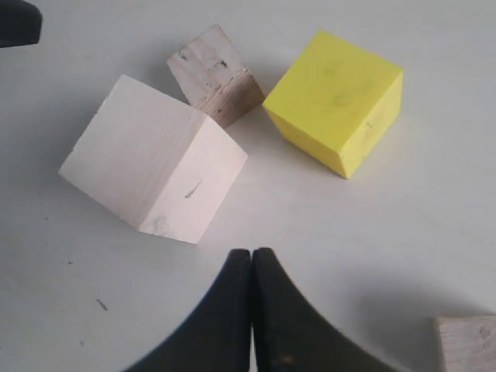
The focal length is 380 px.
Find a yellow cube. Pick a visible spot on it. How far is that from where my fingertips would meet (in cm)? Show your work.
Where the fingertips would meet: pixel (251, 277), depth ≈ 12.0 cm
Yellow cube: pixel (335, 102), depth ≈ 22.6 cm
Forward = object depth - fingertip depth = 22.6 - 12.0 = 10.6 cm
Right of the fingertips ≈ 5.1 cm
Down from the fingertips ≈ -7.4 cm
Distance = √(forward² + right² + down²) = √(10.6² + 5.1² + (-7.4)²) = 13.9 cm
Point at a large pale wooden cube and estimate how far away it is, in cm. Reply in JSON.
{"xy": [152, 158], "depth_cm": 23.7}
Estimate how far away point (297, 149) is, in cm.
29.2
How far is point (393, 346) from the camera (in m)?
0.234
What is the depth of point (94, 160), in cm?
25.2
